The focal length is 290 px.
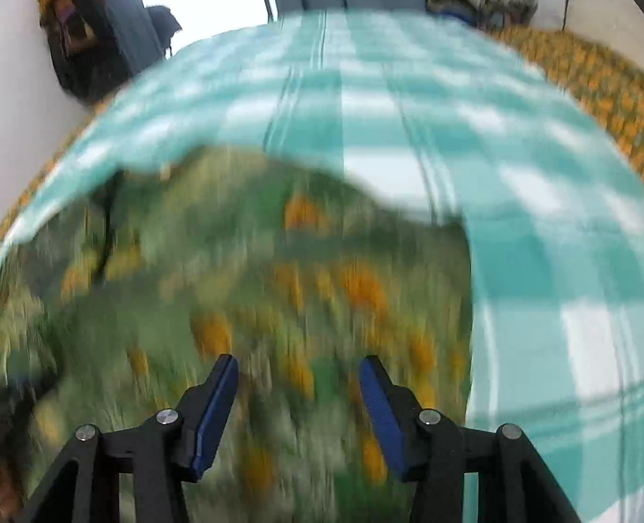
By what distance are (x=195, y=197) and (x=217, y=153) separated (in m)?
0.057

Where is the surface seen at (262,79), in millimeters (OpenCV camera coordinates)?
(-103, -344, 459)

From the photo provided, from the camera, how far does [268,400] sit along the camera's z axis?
0.400ft

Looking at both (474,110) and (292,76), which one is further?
(292,76)

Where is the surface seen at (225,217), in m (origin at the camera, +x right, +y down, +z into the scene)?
(-0.070, -0.033, 0.204)

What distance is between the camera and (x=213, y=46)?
81.8cm

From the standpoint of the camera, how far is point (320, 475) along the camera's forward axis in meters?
0.103

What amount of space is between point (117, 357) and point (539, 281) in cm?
29.6

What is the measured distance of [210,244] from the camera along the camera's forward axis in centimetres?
19.3

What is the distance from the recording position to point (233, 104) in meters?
0.401

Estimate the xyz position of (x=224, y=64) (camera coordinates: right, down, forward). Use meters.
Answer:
(-0.232, -0.506, 0.585)

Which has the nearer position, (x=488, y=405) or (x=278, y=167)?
(x=488, y=405)

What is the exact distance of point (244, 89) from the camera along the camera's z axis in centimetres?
43.8

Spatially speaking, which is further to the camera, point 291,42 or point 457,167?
point 291,42

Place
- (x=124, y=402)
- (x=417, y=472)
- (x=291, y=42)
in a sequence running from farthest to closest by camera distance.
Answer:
(x=291, y=42) → (x=124, y=402) → (x=417, y=472)

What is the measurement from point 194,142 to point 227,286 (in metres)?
0.283

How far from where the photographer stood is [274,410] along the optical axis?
0.393 feet

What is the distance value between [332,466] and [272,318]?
0.077 metres

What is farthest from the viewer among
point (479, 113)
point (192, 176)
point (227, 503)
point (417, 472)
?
point (479, 113)

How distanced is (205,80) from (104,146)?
0.871 feet

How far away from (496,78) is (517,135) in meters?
0.277

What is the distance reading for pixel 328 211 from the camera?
7.33 inches

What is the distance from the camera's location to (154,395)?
0.394ft
